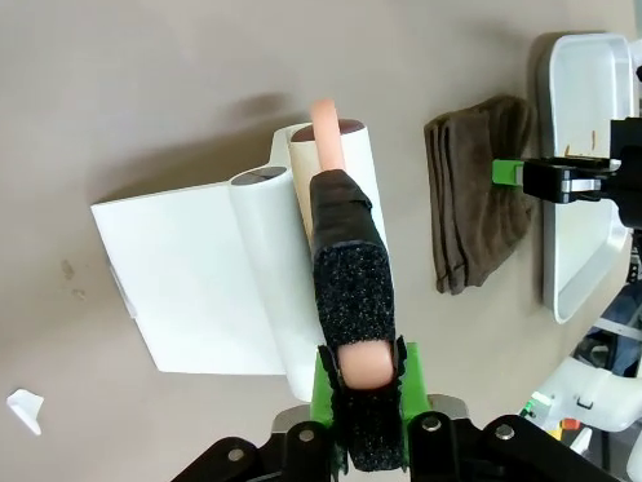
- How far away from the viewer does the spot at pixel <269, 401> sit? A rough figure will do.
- 0.31 m.
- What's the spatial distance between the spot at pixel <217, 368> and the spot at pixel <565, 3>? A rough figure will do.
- 0.56 m.
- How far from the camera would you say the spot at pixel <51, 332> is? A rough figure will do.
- 0.21 m.
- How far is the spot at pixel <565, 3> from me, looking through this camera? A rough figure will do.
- 0.47 m.
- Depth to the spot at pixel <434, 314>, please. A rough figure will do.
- 0.41 m.
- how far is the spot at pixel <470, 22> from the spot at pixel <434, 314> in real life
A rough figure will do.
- 0.27 m.
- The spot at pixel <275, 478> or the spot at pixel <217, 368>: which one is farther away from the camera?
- The spot at pixel <217, 368>.
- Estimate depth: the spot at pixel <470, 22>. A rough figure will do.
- 0.36 m.
